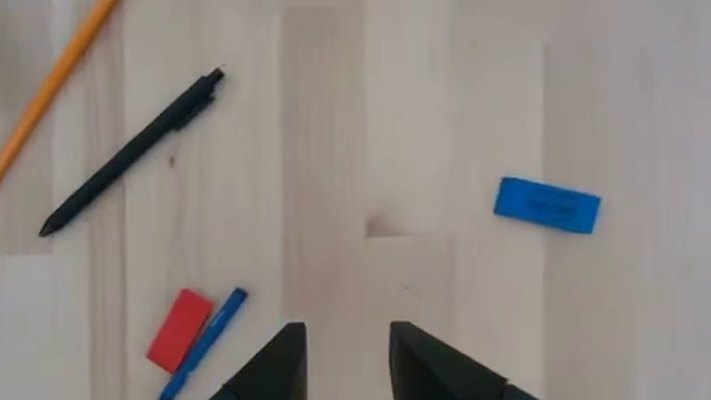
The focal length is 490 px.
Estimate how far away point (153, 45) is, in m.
0.284
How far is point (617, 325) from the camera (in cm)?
25.4
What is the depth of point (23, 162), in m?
0.295
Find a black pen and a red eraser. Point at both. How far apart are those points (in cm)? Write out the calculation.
Black pen: pixel (195, 99), depth ≈ 27.4 cm
Red eraser: pixel (192, 307), depth ≈ 27.9 cm
Difference in the image plane ≈ 11.8 cm
Depth difference = 27.9 - 27.4 = 0.5 cm
Total distance = sqrt(difference in the image plane^2 + depth difference^2) = sqrt(11.8^2 + 0.5^2) = 11.8 cm
